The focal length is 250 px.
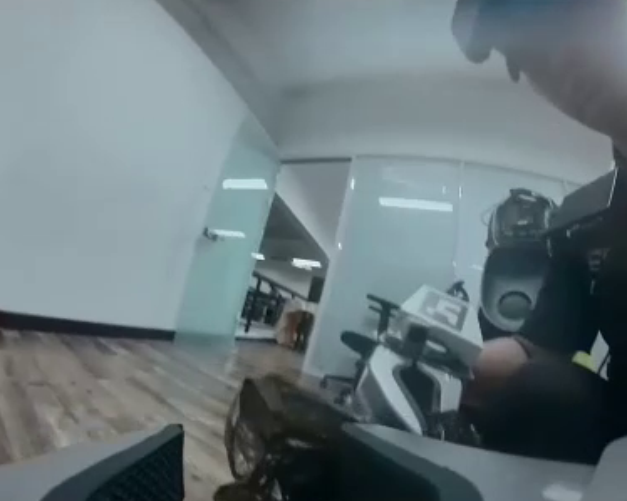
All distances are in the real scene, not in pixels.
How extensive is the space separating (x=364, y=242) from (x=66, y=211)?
251.2 centimetres

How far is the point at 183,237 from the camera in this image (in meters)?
2.020

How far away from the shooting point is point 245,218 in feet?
9.191

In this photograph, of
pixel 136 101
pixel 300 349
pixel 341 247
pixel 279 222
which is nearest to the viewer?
pixel 136 101

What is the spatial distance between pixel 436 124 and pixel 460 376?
10.518 feet

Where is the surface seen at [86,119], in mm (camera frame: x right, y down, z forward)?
(-1347, -919, 1168)

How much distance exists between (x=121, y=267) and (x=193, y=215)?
81.0cm

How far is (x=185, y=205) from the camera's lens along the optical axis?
6.613 ft

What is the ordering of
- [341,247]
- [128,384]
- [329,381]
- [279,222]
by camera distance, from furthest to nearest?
[279,222] > [341,247] > [329,381] > [128,384]

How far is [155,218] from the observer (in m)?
1.740

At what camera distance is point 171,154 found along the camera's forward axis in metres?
1.840

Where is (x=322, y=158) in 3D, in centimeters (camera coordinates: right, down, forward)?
(12.8, -111.2, 309.9)

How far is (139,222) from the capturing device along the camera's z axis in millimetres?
1619

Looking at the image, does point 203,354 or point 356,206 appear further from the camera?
point 356,206

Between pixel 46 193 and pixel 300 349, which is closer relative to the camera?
pixel 46 193

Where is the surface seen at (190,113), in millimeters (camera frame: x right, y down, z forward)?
(-1000, -1243, 1975)

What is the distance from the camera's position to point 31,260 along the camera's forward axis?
90.6cm

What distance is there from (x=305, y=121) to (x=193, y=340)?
2.997m

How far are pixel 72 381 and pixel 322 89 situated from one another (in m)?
3.937

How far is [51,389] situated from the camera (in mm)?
493

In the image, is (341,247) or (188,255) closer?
(188,255)

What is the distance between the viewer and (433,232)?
246.3cm

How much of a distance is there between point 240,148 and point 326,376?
249.2 centimetres
